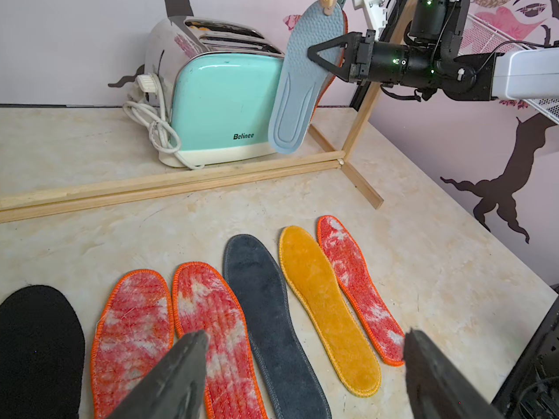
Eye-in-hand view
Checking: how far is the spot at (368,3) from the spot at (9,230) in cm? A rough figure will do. 54 cm
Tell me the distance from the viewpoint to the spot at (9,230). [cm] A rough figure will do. 37 cm
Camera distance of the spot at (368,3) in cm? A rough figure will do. 40 cm
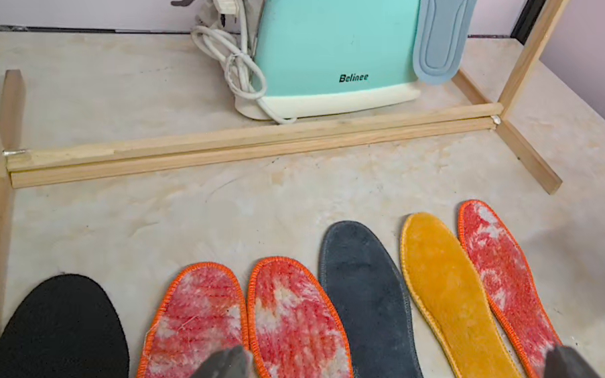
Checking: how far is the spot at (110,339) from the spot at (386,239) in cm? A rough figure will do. 25 cm
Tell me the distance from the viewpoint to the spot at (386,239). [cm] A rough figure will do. 48 cm
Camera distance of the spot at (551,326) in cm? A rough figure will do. 45 cm
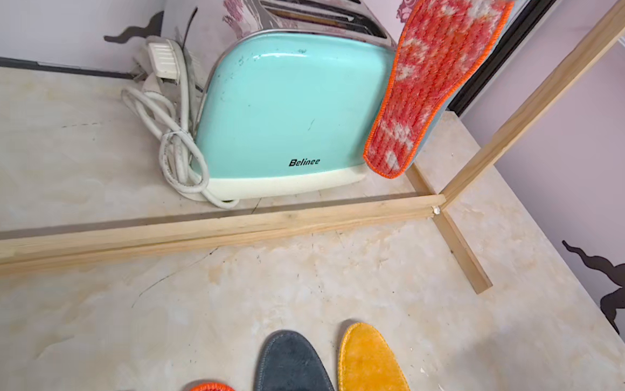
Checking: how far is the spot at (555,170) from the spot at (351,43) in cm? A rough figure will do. 62 cm
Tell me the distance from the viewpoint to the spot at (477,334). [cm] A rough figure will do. 47 cm
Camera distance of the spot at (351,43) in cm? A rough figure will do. 36 cm
